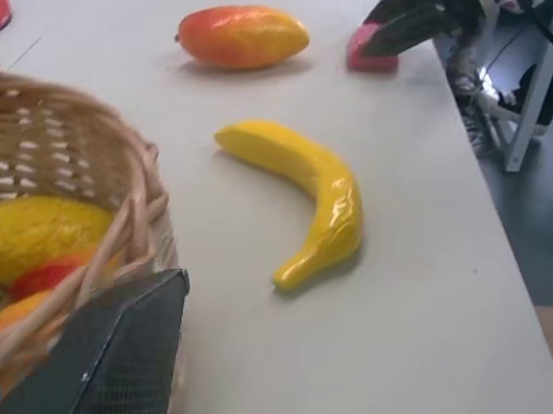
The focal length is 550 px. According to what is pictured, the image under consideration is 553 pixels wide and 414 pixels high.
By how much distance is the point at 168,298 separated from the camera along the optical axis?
0.094m

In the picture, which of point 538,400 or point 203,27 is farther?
point 203,27

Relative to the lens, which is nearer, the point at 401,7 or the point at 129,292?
the point at 129,292

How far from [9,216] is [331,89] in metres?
0.321

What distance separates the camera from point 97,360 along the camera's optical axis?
0.215 ft

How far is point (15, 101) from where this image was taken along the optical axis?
0.281 m

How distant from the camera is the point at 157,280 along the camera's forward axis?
0.305 feet

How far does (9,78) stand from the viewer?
0.276 m

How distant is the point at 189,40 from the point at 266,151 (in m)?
0.184

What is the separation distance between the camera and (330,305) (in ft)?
0.996

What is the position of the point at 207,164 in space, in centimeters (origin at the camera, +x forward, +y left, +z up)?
(41.5, 5.1, 3.1)

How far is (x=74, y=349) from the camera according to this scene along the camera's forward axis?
2.71 inches

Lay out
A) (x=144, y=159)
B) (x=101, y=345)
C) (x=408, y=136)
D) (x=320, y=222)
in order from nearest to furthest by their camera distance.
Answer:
(x=101, y=345)
(x=144, y=159)
(x=320, y=222)
(x=408, y=136)

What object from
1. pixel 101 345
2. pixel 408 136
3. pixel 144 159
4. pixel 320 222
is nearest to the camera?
pixel 101 345

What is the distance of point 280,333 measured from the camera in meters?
0.288

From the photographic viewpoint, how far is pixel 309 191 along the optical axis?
0.369 metres

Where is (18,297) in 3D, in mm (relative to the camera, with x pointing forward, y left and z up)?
(260, 120, -42)

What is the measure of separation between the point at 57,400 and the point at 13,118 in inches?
10.20

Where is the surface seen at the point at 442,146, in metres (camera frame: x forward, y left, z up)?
(0.436, -0.134, 0.049)

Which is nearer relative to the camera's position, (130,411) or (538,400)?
(130,411)

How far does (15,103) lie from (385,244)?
0.723 feet

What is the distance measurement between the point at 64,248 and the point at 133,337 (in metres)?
0.209

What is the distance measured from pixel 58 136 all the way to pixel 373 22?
0.347m
